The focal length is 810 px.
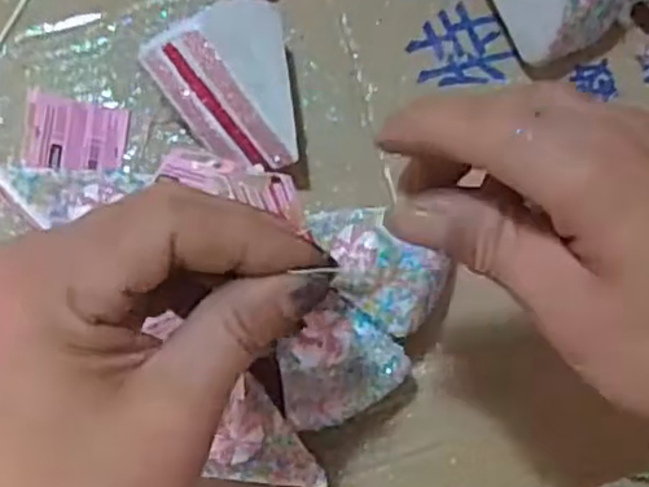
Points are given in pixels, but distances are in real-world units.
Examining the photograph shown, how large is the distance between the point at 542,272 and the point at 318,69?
281 mm

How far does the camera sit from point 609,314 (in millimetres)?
213

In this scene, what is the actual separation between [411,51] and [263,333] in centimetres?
28.5

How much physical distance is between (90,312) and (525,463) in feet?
0.969

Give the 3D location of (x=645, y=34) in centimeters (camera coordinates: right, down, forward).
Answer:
(19.3, -12.5, 48.3)

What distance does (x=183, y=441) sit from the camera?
0.764 feet

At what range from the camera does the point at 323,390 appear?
39.1cm

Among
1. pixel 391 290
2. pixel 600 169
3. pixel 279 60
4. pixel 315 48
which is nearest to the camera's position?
pixel 600 169

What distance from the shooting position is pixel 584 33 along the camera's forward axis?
0.455 meters

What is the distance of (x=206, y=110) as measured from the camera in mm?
428

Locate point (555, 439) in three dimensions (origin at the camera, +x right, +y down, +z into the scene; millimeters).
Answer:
(127, 109, 439)

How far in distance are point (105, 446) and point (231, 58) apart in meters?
0.241

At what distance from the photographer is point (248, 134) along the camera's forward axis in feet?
1.398

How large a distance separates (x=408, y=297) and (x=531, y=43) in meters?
0.175

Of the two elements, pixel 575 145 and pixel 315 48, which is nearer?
pixel 575 145

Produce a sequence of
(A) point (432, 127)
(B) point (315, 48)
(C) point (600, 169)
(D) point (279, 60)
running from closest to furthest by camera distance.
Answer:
1. (C) point (600, 169)
2. (A) point (432, 127)
3. (D) point (279, 60)
4. (B) point (315, 48)

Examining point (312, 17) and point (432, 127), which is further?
point (312, 17)

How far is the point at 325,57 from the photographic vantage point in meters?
0.481

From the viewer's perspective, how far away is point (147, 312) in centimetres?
28.2

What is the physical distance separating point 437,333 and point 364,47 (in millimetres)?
174

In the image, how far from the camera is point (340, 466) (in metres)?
0.438

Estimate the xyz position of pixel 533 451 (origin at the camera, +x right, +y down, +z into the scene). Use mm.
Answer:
(116, 116, 442)

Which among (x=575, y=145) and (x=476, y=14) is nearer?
(x=575, y=145)
